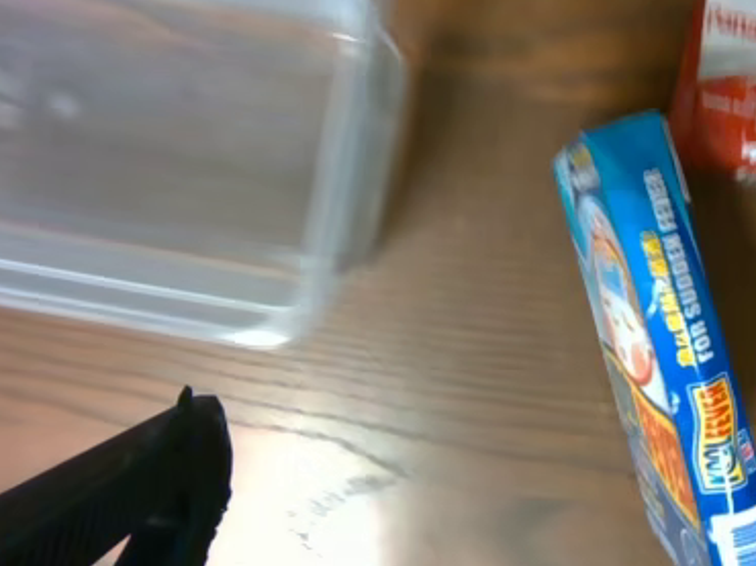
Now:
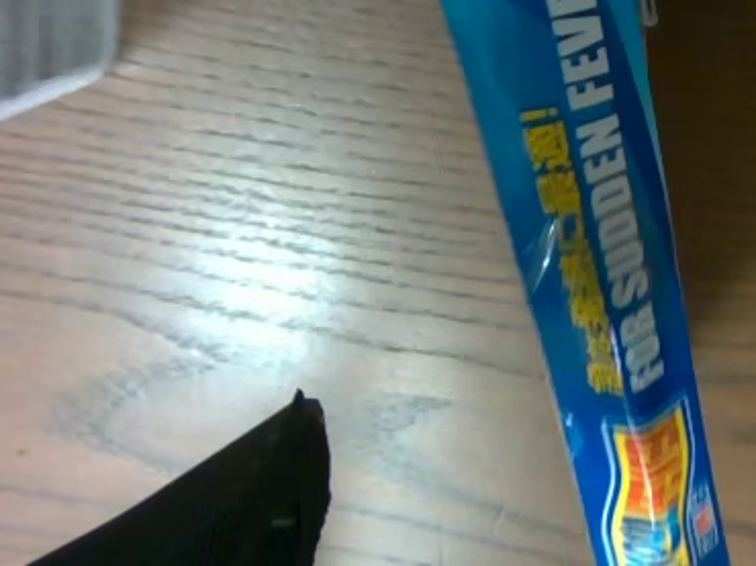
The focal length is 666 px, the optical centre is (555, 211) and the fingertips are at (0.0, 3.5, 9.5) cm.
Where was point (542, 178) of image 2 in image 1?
[651, 262]
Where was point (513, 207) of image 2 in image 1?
[635, 278]
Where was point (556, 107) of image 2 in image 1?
[655, 230]
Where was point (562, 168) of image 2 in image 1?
[660, 257]
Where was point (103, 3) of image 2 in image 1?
[369, 231]
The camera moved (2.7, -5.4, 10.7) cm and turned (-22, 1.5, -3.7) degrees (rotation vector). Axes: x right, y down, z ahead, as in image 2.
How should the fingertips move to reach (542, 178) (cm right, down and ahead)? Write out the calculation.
Match in image 1: (651, 262)
Lens distortion: small
Without the rotation = (651, 262) rotated by (22, -1.5, 3.7) degrees = (642, 6)
Shift in y = 6 - 178 = -172 px
Pixels from centre = 6 - 211 = -205 px
Depth = (focal length · move down - pixels from centre · move ahead) / shift = (666 · (-5.4) - (-205) · 10.7) / (-172) = (-3596.4 - (-2193.5)) / (-172) = -1402.9 / (-172) = 8.2 cm
Right of the camera = (x - centre x) · depth / focal length = (542 - 555) · 8.2 / 666 = -0.2 cm
Down from the camera = (y - centre y) · depth / focal length = (178 - 211) · 8.2 / 666 = -0.4 cm
From the fingertips = (right, down, depth) - fingertips = (-0.2, -0.4, 8.2) - (0.0, 3.5, 9.5) = (-0.2, -3.9, -1.3) cm
If I closed now, would that point be between the fingertips? no
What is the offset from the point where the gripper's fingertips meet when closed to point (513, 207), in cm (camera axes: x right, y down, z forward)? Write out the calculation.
Match in image 1: (635, 278)
Lens distortion: small
Without the rotation = (635, 278) rotated by (22, -1.5, 3.7) degrees = (624, 22)
Shift in y = 22 - 207 = -185 px
Pixels from centre = 22 - 211 = -189 px
Depth = (focal length · move down - pixels from centre · move ahead) / shift = (666 · (-5.4) - (-189) · 10.7) / (-185) = (-3596.4 - (-2022.3)) / (-185) = -1574.1 / (-185) = 8.5 cm
Right of the camera = (x - centre x) · depth / focal length = (513 - 555) · 8.5 / 666 = -0.5 cm
Down from the camera = (y - centre y) · depth / focal length = (207 - 211) · 8.5 / 666 = -0.1 cm
From the fingertips = (right, down, depth) - fingertips = (-0.5, -0.1, 8.5) - (0.0, 3.5, 9.5) = (-0.5, -3.6, -1.0) cm
If I closed now, would that point be between the fingertips? no
